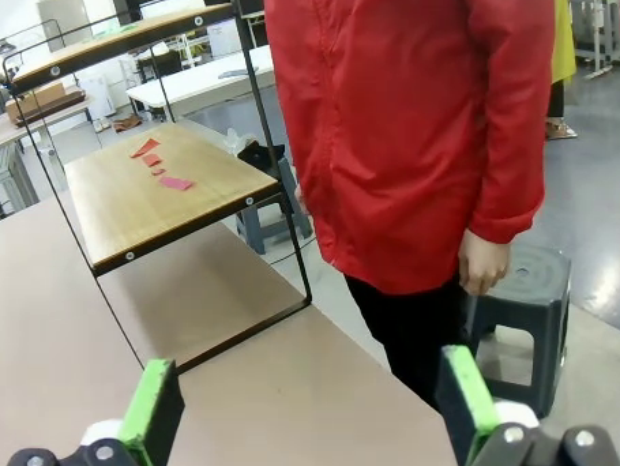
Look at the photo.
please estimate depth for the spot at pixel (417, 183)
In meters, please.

0.564

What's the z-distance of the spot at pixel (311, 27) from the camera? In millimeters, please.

589

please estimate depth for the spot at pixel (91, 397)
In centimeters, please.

49.4

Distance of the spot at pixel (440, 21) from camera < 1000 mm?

yes

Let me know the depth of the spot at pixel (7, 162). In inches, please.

84.1

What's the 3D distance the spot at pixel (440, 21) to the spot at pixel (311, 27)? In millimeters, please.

182

